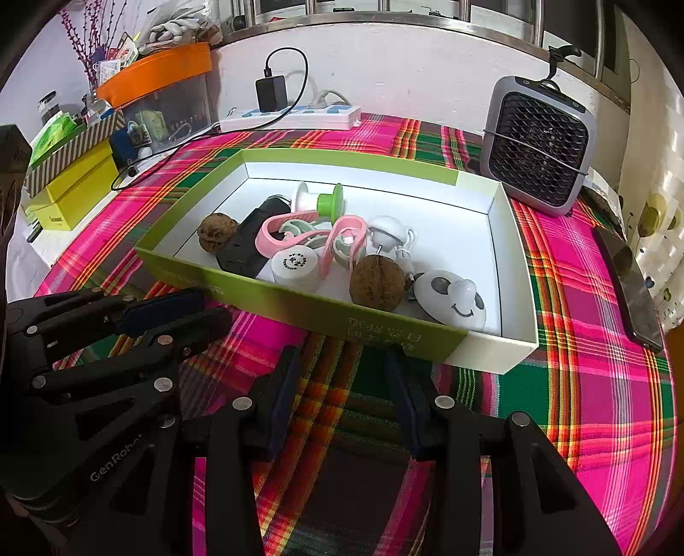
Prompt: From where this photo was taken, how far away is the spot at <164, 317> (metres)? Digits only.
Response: 0.122

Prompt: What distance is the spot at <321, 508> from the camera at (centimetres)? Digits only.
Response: 8.3

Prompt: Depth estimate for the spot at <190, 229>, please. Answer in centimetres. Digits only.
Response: 18.8

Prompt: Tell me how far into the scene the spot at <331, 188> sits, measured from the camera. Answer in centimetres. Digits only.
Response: 22.3

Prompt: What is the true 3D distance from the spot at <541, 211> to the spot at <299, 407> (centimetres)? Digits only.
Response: 28.9

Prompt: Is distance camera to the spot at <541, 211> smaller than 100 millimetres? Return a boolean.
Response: false

